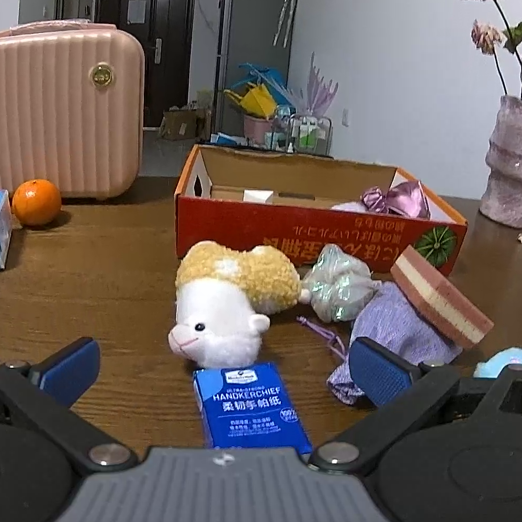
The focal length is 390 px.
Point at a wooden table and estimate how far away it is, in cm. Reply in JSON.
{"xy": [45, 303], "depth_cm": 31.9}
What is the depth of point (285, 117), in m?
2.127
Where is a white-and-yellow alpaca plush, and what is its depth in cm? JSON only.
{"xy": [228, 300], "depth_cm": 27.0}
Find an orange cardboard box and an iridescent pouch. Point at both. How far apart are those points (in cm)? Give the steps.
Orange cardboard box: pixel (280, 224), depth ≈ 38.5 cm
Iridescent pouch: pixel (338, 282), depth ≈ 30.6 cm
Gap in the image plane ≈ 6.2 cm
Depth gap = 38.5 - 30.6 = 7.9 cm
Distance = √(gap in the image plane² + depth gap²) = √(6.2² + 7.9²) = 10.0 cm
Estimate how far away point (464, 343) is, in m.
0.264
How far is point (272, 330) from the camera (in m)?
0.317
